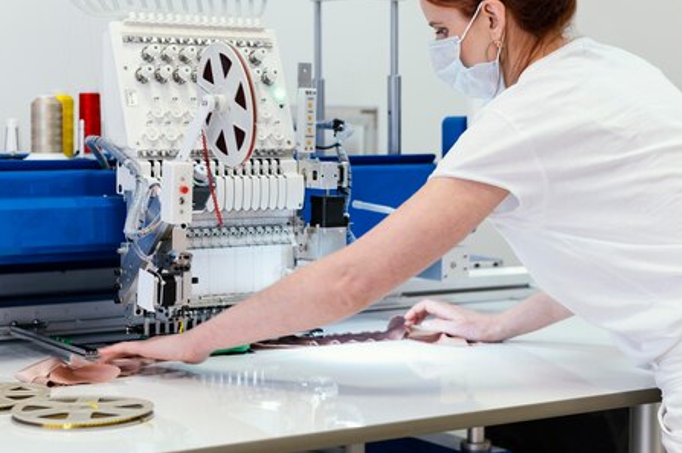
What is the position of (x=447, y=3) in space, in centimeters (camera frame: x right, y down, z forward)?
(16, -33, 185)

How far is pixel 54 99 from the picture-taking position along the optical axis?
2.74 m

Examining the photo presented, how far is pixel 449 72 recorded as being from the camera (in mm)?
1928

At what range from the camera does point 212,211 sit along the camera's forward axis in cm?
202

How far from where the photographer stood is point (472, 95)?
200 cm

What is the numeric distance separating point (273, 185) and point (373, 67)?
65.4 inches

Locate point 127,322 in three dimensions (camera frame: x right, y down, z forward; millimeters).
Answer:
(-372, 167, 2178)

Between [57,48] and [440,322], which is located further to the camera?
[57,48]

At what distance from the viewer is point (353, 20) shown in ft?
12.0

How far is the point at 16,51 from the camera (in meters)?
3.08

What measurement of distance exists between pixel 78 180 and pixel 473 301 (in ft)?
3.30

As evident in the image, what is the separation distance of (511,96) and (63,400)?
29.2 inches

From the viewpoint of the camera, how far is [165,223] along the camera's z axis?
1.91 m

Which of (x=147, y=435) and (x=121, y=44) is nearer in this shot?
(x=147, y=435)

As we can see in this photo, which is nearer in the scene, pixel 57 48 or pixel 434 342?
pixel 434 342

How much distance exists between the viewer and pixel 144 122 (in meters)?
2.04

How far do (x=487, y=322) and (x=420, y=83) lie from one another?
1.67 metres

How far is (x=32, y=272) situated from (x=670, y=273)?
1112mm

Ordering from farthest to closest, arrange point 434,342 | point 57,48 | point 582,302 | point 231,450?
point 57,48
point 434,342
point 582,302
point 231,450

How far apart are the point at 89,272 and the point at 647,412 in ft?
3.29

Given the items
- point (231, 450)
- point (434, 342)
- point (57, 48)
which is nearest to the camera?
point (231, 450)

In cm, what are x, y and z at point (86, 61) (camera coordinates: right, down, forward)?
(-65, -42, 316)

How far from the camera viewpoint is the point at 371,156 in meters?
2.55
